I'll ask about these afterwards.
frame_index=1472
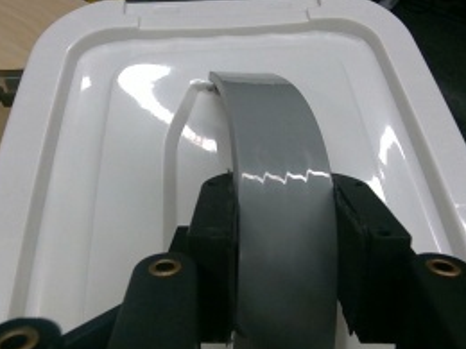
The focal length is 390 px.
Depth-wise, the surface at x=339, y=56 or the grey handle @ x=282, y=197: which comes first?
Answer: The grey handle @ x=282, y=197, I think.
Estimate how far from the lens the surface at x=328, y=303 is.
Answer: Looks like 8.8 centimetres.
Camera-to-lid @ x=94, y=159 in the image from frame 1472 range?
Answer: It's roughly 18.4 centimetres from the lens.
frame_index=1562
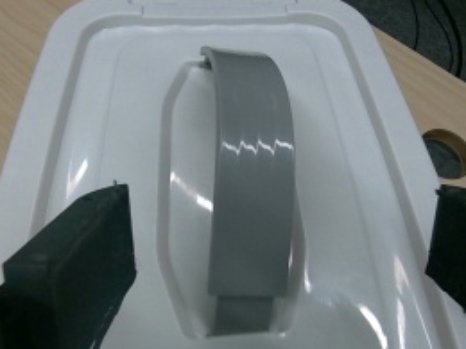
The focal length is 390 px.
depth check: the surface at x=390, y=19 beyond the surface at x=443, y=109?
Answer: Yes.
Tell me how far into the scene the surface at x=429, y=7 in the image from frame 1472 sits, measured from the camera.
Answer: 185.6 centimetres or so.
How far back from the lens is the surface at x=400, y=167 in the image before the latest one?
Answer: Close to 17.9 centimetres.
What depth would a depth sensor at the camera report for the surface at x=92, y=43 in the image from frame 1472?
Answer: I'd say 21.8 centimetres.
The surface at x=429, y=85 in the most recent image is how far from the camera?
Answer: It's 36.2 centimetres away.
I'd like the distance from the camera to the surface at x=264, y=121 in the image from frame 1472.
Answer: 11.9 centimetres, roughly.
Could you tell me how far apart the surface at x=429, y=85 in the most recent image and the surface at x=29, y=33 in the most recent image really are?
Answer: That's roughly 37.7 centimetres.
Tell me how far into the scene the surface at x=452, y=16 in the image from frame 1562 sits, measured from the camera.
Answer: The surface at x=452, y=16 in the image from frame 1562 sits about 126.9 centimetres away.
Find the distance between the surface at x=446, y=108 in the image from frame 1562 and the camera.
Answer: Maybe 35.1 centimetres.
